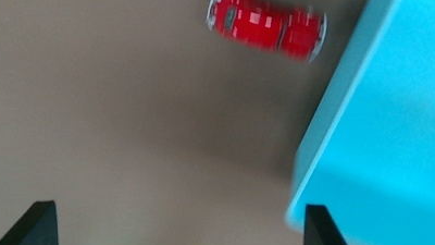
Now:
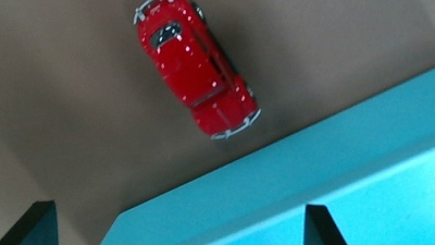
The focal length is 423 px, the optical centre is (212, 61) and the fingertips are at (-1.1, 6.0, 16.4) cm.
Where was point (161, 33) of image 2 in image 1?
[228, 18]
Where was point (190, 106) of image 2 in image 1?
[276, 50]
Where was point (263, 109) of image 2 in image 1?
[328, 12]
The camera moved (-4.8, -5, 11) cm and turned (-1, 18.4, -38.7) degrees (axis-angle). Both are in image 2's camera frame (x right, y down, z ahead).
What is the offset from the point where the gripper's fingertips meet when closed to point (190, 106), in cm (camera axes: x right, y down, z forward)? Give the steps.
Match in image 1: (276, 50)
Lens distortion: small
With the camera's turn undone = (276, 50) rotated by (1, -18.4, 38.7) degrees = (144, 41)
Shift in y = 41 - 106 = -65 px
Pixels from centre = 41 - 61 = -20 px
Depth = (focal length × move down - pixels from centre × move ahead) / shift = (423 × (-5) - (-20) × 11) / (-65) = (-2115 - (-220)) / (-65) = -1895 / (-65) = 29.2 cm
Right of the camera = (x - centre x) × depth / focal length = (190 - 212) × 29.2 / 423 = -1.5 cm
Down from the camera = (y - centre y) × depth / focal length = (106 - 61) × 29.2 / 423 = 3.1 cm
Offset = (right, down, depth) - fingertips = (-1.5, 3.1, 29.2) - (-1.1, 6.0, 16.4) = (-0.4, -2.9, 12.8) cm
If I closed now, would that point be between the fingertips? no
